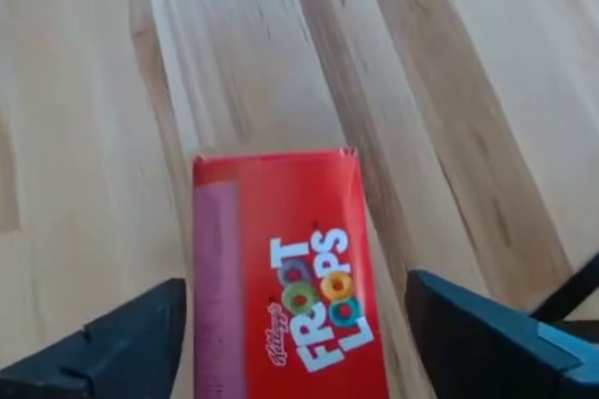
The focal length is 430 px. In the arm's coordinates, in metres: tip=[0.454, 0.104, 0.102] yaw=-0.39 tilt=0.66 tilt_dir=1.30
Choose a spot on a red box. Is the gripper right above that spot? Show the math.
Red box: pixel (290, 365)
Where the gripper would land: (297, 287)
Error right in the picture ≈ -0.002 m
Error up in the picture ≈ -0.018 m
Picture right, in the arm's axes = (cos(yaw), sin(yaw)) = (cos(-0.39), sin(-0.39)) = (0.925, -0.380)
Picture up, in the arm's axes = (-sin(yaw), cos(yaw)) = (0.380, 0.925)
Move = error right × picture right + error up × picture up = -0.002 × (0.925, -0.380) + (-0.018) × (0.380, 0.925) = (-0.009, -0.016) m
New position = tip + move = (0.454, 0.104) + (-0.009, -0.016) = (0.445, 0.088) m
Distance to move = √((-0.009)² + (-0.016)²) = 0.018 m
Lined up (within 0.02 m)? 0.018 < 0.02, so yes
